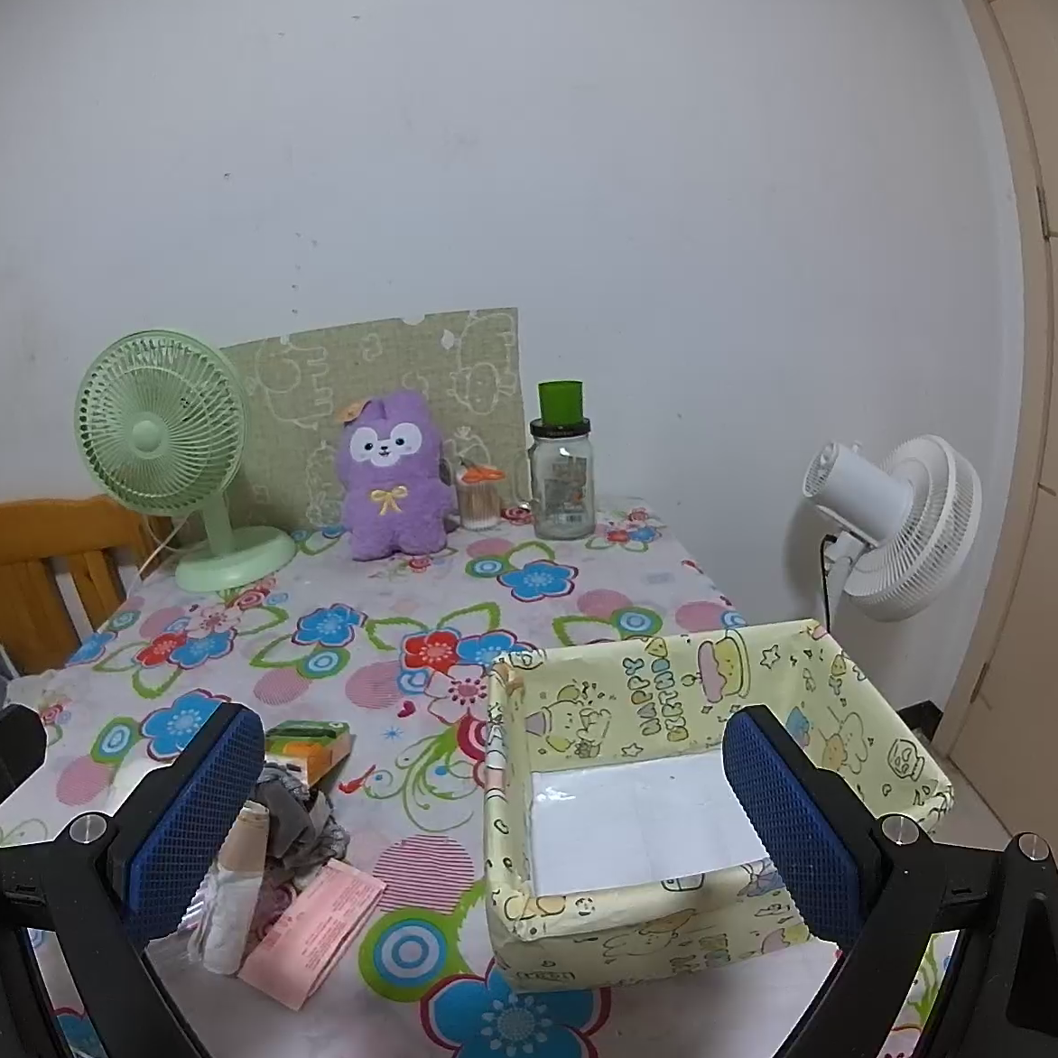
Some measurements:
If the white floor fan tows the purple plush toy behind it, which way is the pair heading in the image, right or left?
Right

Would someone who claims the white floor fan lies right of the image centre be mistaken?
No

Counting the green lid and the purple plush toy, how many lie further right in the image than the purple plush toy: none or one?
One

